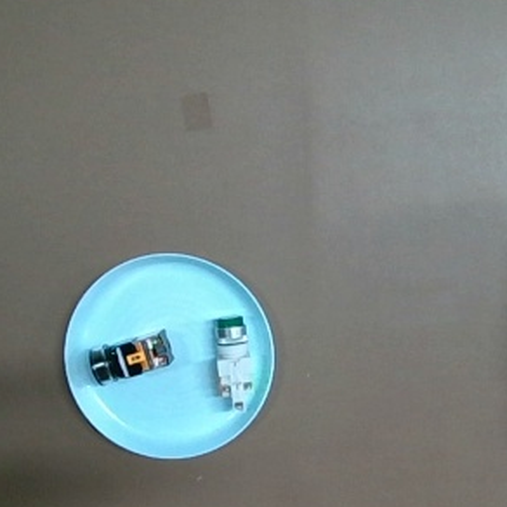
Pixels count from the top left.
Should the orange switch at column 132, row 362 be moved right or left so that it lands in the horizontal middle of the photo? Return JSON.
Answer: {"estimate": "right"}
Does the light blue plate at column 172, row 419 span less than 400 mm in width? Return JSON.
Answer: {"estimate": true}
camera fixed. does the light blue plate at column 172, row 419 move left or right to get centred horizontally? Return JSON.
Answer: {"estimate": "right"}
